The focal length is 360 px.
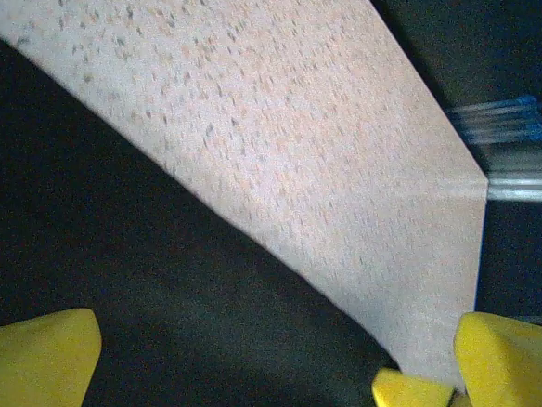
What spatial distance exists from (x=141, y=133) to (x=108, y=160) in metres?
0.021

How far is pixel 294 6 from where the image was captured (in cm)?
23.5

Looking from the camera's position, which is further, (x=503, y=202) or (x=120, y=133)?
(x=503, y=202)

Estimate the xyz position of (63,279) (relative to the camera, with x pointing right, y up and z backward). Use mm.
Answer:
(-78, -28, -135)

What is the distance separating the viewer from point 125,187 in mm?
152

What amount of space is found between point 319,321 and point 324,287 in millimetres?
26

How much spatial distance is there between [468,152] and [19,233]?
59.4 cm

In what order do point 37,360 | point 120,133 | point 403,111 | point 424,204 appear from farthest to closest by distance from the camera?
point 424,204 > point 403,111 > point 120,133 > point 37,360

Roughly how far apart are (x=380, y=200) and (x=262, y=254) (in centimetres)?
16.6

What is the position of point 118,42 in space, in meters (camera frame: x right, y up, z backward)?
(-0.065, 0.068, -0.151)

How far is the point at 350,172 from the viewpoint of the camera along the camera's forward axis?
296 mm

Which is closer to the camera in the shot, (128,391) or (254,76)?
(128,391)

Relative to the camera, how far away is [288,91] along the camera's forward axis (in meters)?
0.234

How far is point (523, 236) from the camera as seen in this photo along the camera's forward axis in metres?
0.641

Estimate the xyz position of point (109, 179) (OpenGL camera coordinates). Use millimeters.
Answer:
(-66, 10, -147)

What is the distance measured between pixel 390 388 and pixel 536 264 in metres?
0.511

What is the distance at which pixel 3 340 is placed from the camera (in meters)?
0.073

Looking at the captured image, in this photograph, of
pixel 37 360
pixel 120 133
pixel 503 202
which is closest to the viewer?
pixel 37 360

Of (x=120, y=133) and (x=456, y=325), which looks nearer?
(x=120, y=133)

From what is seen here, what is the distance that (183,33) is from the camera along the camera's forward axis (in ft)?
0.572

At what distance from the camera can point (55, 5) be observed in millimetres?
133

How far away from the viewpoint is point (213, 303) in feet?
0.619

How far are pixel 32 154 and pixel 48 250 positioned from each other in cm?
3.5
